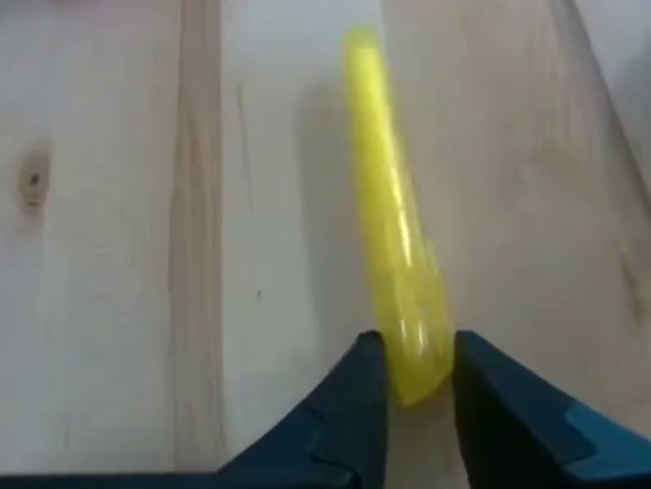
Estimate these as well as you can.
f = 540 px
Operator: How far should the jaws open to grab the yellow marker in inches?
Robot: 0.4 in
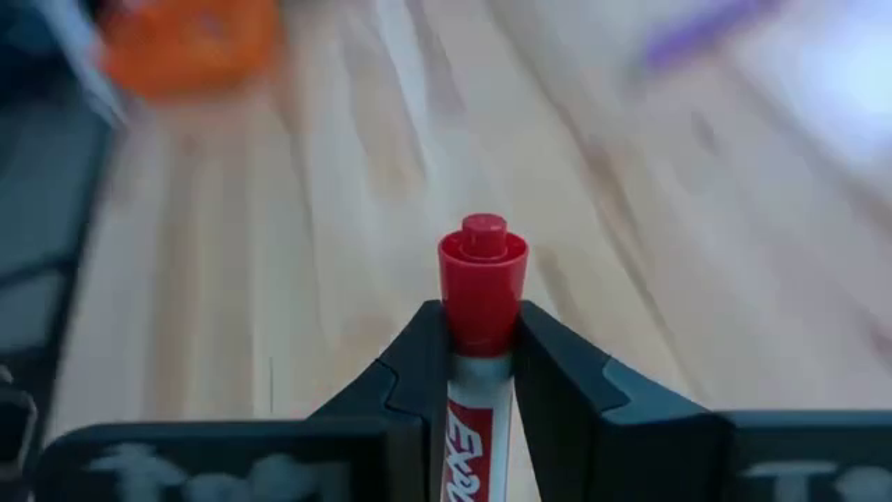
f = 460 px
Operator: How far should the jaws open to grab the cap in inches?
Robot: 0.7 in
